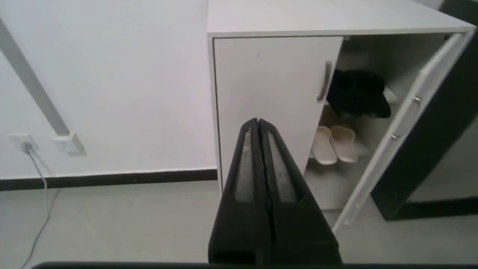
Suppose a sound pulse were emitted from the camera. Which would it hit later, the handle or the slipper? the slipper
In normalised coordinates running from -1 at the left edge to +1 at the right edge, is the slipper's horizontal coordinate positive or negative? positive
Suppose a lens blur is added that grows stronger with distance from the camera. Which of the slipper or the handle would be more blurred? the slipper
Moving the handle away from the photo's centre by pulling: which side is the puller on, left or right? right
If air were blown at the slipper from the outside inward toward the photo's middle, which way would the slipper be pushed, left or right? left
Suppose two grippers wait at opposite side edges of the image. Which one, left or right, has the shorter reach to the handle? right
